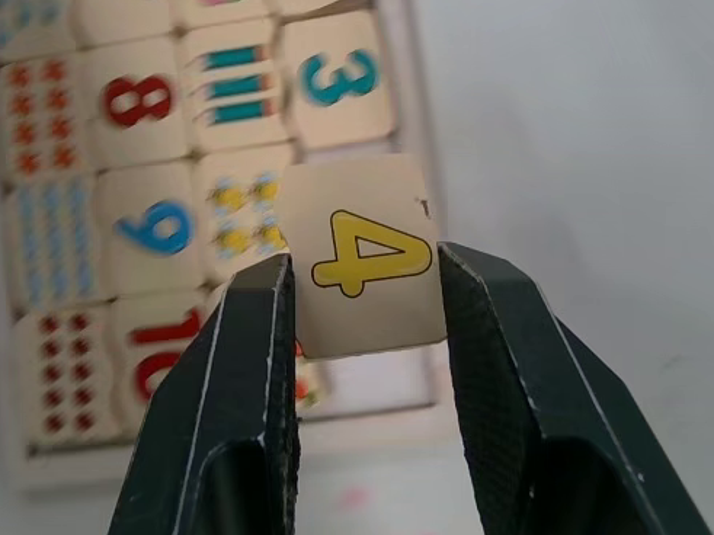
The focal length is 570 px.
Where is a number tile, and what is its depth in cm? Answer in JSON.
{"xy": [332, 54], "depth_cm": 16.0}
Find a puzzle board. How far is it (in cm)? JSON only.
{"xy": [186, 42], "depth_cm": 16.3}
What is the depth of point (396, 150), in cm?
15.9
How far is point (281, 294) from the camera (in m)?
0.083
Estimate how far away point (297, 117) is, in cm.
16.0
